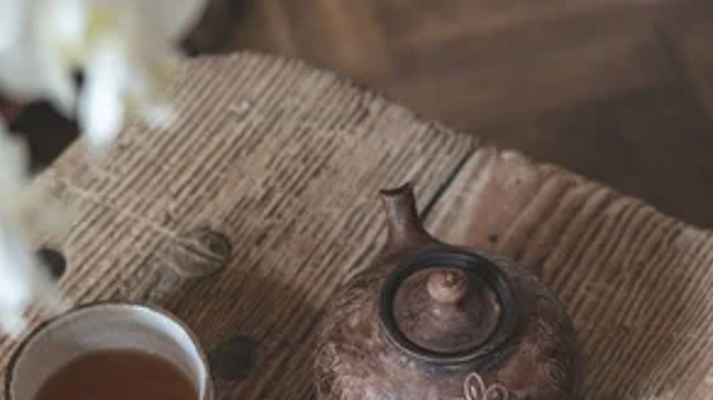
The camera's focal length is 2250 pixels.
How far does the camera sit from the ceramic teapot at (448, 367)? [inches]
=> Somewhere near 35 in.
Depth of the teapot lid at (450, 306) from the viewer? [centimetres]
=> Maybe 88 cm.
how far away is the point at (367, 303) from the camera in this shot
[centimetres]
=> It's roughly 91 cm from the lens.
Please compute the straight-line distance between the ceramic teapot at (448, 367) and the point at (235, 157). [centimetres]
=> They're about 23 cm apart.
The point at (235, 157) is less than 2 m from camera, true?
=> Yes
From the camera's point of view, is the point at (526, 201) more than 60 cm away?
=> Yes
